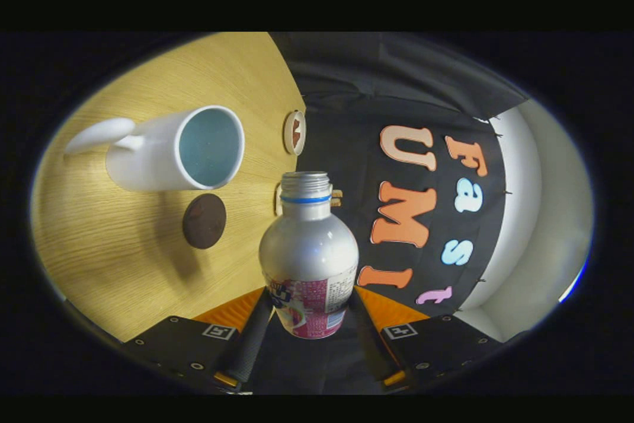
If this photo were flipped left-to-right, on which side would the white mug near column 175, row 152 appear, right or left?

right

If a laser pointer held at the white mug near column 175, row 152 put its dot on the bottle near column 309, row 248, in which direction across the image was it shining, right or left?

right

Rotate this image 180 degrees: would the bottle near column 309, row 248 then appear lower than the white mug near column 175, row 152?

no

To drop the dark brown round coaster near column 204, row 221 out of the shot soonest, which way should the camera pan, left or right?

right

